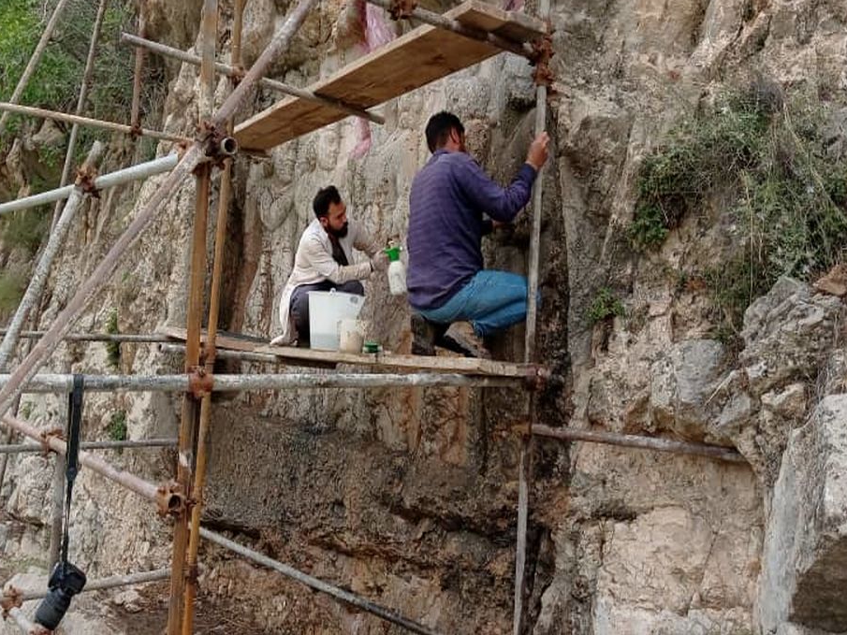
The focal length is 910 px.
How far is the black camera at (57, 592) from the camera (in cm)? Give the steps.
Endpoints: (75, 565), (43, 628)
Physical span ≈ 26.8 cm
Span in the image = sqrt((75 - 43)^2 + (628 - 565)^2) = 71 px
Depth = focal length * physical span / span in the image = 910 * 26.8 / 71 = 343.5 cm
